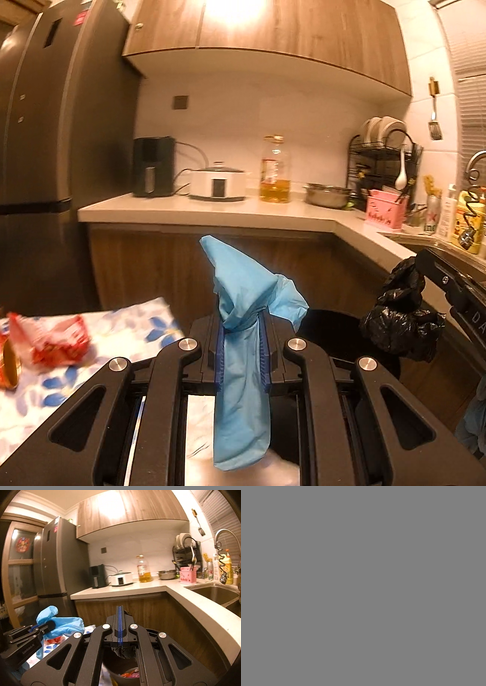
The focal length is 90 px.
<question>Can you tell if the fridge at (55,565) is more than 40 cm away from the camera?
A: No
B: Yes</question>
<answer>B</answer>
<question>Can you tell if the spot at (122,619) is more than 4.8 cm away from the camera?
A: No
B: Yes</question>
<answer>B</answer>
<question>Can you tell if the spot at (155,632) is more than 5 cm away from the camera?
A: No
B: Yes</question>
<answer>B</answer>
<question>Can you tell if the spot at (73,604) is more than 150 cm away from the camera?
A: No
B: Yes</question>
<answer>A</answer>
<question>Can you tell if the spot at (170,615) is more than 100 cm away from the camera?
A: No
B: Yes</question>
<answer>A</answer>
